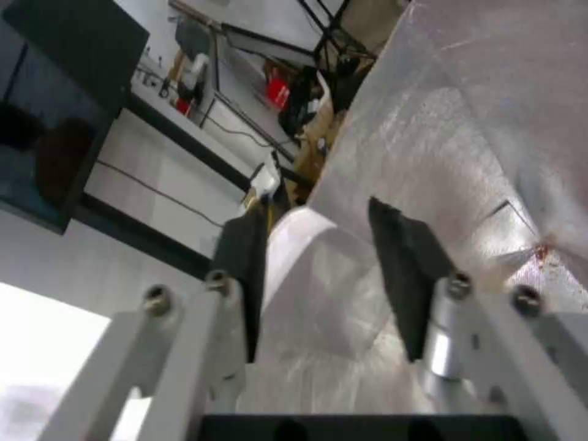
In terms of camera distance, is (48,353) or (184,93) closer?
(48,353)

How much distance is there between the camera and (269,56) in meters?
2.46

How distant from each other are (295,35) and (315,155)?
4.271ft

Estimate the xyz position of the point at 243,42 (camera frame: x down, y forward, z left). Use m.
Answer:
(-1.065, 2.363, 0.393)

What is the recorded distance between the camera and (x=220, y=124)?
5.450ft

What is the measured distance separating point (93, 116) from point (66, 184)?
0.668 ft

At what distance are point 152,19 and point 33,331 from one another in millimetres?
2050

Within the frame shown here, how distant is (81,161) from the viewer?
62.1 cm

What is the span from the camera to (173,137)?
1230 millimetres

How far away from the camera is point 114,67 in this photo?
87.7cm

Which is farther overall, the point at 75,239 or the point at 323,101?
the point at 323,101

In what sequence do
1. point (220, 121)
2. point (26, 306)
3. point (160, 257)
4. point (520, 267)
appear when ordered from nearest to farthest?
1. point (520, 267)
2. point (26, 306)
3. point (160, 257)
4. point (220, 121)

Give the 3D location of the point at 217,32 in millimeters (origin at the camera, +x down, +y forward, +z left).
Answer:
(-1124, 2354, 601)

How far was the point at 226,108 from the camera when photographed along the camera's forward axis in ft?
5.59

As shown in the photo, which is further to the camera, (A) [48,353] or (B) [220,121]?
(B) [220,121]

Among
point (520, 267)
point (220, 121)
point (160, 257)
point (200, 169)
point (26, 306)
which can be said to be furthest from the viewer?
point (220, 121)

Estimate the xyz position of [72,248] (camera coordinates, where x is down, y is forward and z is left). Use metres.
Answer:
(0.051, 0.727, 0.541)

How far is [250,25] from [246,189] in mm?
1611

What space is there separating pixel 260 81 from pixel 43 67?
2026 mm

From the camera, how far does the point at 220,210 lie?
4.222ft

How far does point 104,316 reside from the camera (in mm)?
701

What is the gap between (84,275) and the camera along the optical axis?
71.4 centimetres

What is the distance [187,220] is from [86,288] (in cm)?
39.6
